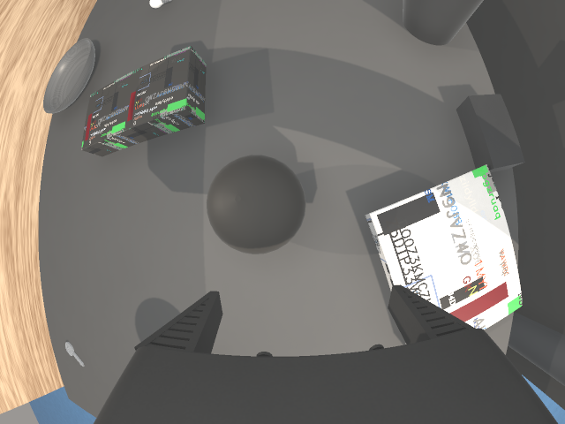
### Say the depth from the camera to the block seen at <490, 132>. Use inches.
6.4

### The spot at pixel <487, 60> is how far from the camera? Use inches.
16.9

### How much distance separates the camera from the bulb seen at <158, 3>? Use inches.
10.8

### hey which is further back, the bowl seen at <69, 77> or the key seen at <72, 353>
bowl

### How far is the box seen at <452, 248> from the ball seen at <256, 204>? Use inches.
6.0

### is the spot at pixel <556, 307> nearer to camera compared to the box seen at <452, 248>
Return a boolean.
false

